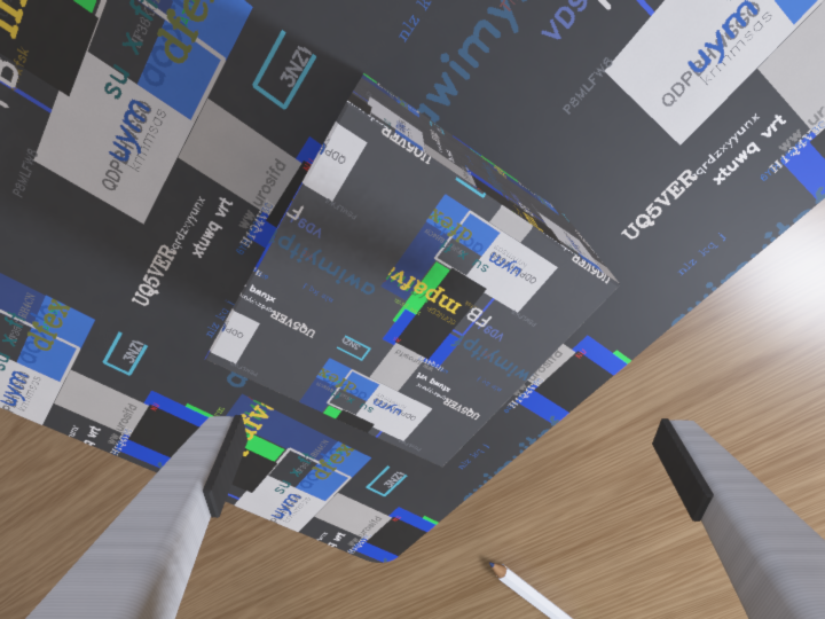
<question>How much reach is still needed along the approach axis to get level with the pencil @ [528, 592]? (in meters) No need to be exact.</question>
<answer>Still 0.09 meters.</answer>
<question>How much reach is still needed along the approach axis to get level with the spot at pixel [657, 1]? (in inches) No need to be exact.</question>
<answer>Close to 4 inches.</answer>
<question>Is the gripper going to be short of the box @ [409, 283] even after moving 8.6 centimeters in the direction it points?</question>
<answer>No.</answer>
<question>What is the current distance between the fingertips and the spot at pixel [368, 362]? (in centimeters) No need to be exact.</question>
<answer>It's 4 centimeters.</answer>
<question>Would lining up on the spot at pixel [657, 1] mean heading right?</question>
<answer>Yes.</answer>
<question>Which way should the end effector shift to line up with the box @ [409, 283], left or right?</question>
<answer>Left, no doubt.</answer>
